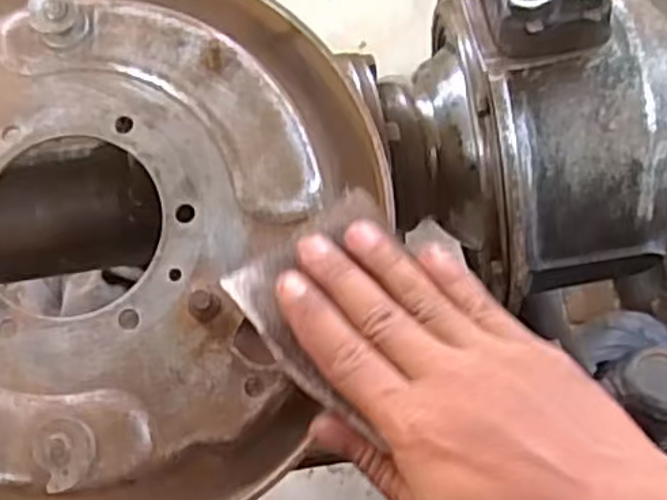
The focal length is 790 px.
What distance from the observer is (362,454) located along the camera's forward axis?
0.313 m

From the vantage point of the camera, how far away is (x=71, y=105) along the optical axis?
391 mm

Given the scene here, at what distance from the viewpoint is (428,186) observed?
1.447 ft

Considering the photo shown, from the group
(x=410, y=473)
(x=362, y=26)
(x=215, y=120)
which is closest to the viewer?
(x=410, y=473)

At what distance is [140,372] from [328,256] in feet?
0.339

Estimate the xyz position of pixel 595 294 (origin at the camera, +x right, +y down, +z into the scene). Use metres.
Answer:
(0.237, 0.040, 0.757)

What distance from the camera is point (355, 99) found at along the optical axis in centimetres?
39.8

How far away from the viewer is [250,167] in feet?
1.256

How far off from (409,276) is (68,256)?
197 millimetres

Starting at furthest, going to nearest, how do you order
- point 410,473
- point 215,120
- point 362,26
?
1. point 362,26
2. point 215,120
3. point 410,473

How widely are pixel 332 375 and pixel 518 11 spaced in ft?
0.612

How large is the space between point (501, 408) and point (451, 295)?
0.060 metres

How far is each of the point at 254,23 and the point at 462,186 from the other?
0.143m

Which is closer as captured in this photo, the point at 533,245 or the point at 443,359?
the point at 443,359

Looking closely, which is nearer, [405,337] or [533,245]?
[405,337]

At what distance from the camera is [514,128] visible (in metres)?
0.382

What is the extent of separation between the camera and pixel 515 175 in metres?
0.384

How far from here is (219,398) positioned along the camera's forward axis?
0.356 meters

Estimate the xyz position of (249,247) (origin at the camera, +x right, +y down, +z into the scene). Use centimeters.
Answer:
(-4.1, -0.1, 37.3)

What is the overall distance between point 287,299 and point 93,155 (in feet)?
0.550

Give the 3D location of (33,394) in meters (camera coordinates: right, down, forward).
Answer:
(-0.137, 0.066, 0.351)

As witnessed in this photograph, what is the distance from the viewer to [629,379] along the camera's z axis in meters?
0.390
